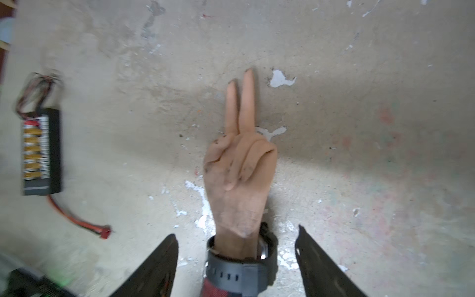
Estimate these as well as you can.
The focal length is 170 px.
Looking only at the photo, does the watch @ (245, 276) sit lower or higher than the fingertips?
In the photo, the watch @ (245, 276) appears lower than the fingertips.

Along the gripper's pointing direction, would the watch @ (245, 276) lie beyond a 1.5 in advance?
No.

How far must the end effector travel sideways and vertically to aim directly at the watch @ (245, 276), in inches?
To point right at the watch @ (245, 276), I need to shift 0.3 in to the right and 2.5 in down.

